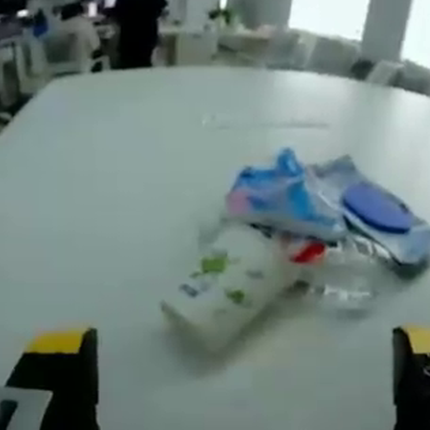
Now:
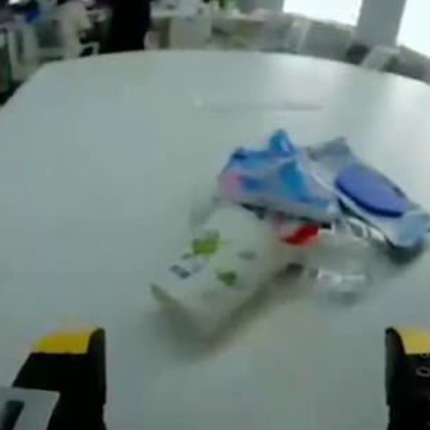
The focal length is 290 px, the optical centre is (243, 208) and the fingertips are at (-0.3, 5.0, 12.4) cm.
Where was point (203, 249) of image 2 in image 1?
[211, 268]
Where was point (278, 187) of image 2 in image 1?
[285, 206]
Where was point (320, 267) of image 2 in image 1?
[326, 284]
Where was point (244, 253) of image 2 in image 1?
[251, 271]
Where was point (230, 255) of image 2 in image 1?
[238, 273]
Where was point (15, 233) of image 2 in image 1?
[23, 245]
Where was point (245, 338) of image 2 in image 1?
[253, 353]
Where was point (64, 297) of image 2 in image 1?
[71, 310]
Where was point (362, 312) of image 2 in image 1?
[369, 327]
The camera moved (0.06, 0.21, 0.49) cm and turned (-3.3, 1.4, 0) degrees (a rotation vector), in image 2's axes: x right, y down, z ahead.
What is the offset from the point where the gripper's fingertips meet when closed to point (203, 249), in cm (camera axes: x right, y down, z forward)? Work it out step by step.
Match in image 1: (211, 268)
Lens distortion: small
Without the rotation = (211, 268) rotated by (3.3, -1.4, 0) degrees = (204, 251)
Shift in y = 251 - 249 = 2 px, too small to triangulate
Estimated depth ≈ 19.2 cm
Right of the camera = (x - centre x) · depth / focal length = (203 - 243) · 19.2 / 290 = -2.6 cm
Down from the camera = (y - centre y) · depth / focal length = (249 - 208) · 19.2 / 290 = 2.7 cm
From the fingertips = (right, down, depth) - fingertips = (-2.6, 2.7, 19.2) - (-0.3, 5.0, 12.4) = (-2.3, -2.3, 6.8) cm
Would the fingertips close on that exact spot? no
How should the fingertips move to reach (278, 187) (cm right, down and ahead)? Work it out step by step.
Match in image 1: (285, 206)
Lens distortion: small
Without the rotation = (285, 206) rotated by (3.3, -1.4, 0) degrees = (278, 189)
Shift in y = 189 - 187 = 2 px, too small to triangulate
Estimated depth ≈ 23.0 cm
Right of the camera = (x - centre x) · depth / focal length = (278 - 243) · 23.0 / 290 = 2.8 cm
Down from the camera = (y - centre y) · depth / focal length = (187 - 208) · 23.0 / 290 = -1.7 cm
From the fingertips = (right, down, depth) - fingertips = (2.8, -1.7, 23.0) - (-0.3, 5.0, 12.4) = (3.1, -6.7, 10.6) cm
Would the fingertips close on that exact spot? no
